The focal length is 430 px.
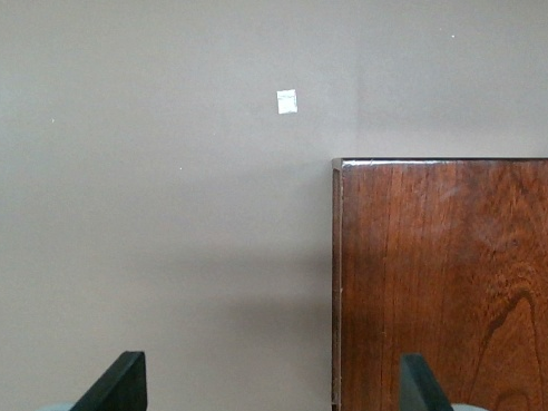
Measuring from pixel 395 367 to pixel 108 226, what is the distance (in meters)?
0.416

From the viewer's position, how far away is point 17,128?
0.594 m

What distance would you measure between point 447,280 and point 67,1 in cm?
57.0

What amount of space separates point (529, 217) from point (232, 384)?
44.5 centimetres

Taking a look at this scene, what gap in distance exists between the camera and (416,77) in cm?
54.2

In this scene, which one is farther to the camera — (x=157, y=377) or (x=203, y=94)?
(x=157, y=377)

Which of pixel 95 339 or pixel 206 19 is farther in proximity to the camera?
pixel 95 339

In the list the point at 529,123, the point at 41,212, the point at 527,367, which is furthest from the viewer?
the point at 41,212

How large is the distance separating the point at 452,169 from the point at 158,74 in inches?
15.62

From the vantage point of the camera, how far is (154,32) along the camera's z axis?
1.851 ft

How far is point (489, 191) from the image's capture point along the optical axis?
349 mm

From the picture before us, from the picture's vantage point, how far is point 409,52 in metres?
0.539

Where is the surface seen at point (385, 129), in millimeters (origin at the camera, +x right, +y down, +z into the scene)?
(146, -99, 552)

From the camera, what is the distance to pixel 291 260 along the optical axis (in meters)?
0.581

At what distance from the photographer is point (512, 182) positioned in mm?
346

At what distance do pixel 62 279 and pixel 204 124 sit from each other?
291 mm

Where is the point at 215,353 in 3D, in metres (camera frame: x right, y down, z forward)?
(-0.080, 0.205, 0.604)

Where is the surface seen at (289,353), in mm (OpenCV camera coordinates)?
(21, 204, 595)

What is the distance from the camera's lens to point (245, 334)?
0.597m

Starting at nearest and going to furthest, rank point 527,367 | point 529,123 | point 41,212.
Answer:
point 527,367 → point 529,123 → point 41,212

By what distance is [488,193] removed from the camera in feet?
1.144

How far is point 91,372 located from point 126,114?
1.192 feet

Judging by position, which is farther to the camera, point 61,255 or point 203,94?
point 61,255
